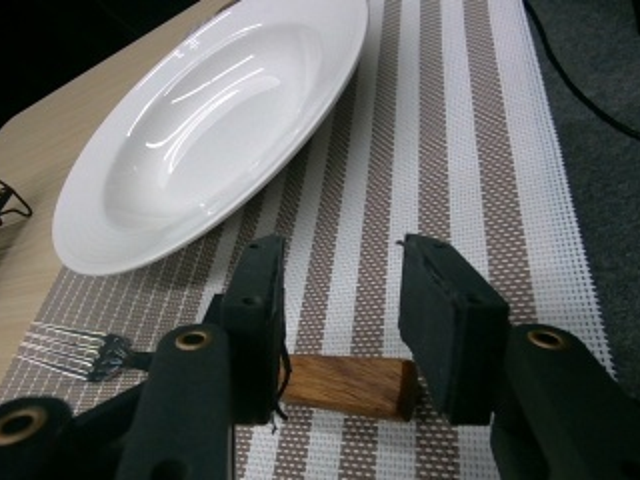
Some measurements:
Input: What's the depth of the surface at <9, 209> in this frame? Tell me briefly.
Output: Somewhere near 43.0 centimeters.
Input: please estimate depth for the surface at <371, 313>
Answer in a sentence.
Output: I'd say 15.1 centimeters.
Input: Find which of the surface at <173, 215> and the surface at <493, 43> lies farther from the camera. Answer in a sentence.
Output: That's the surface at <173, 215>.
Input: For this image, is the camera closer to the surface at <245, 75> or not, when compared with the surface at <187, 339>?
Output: No
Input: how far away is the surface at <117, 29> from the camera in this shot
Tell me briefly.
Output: About 159.5 centimeters from the camera.
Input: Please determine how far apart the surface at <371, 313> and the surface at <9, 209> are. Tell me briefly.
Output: 43.9 centimeters or so.
